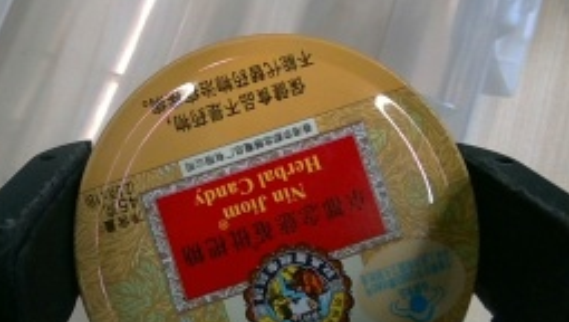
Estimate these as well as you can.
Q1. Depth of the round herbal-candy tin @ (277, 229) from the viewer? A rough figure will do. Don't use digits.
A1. eight centimetres

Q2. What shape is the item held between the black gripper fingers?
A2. Round, like a disc

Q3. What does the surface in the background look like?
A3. It is a pale, greyish-beige surface with some shiny, see-through plastic on it.

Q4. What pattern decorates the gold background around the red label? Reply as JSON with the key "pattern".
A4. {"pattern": "leafy, swirling plant design"}

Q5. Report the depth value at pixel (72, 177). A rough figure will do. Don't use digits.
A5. eight centimetres

